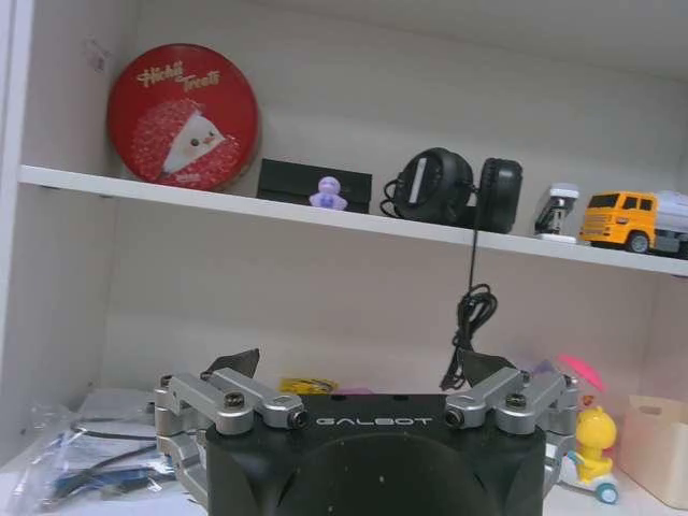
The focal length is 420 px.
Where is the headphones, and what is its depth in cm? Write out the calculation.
Position in the image: (433, 188)
Endpoints: (395, 179), (518, 198)
Apparent size = sqrt((518 - 395)^2 + (198 - 179)^2) = 124 px
Physical size ≈ 15.0 cm
Distance = focal length * physical size / apparent size = 420 * 15.0 / 124 = 50.8 cm
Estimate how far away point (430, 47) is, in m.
0.673
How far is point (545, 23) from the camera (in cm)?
59.3
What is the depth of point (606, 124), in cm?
70.7
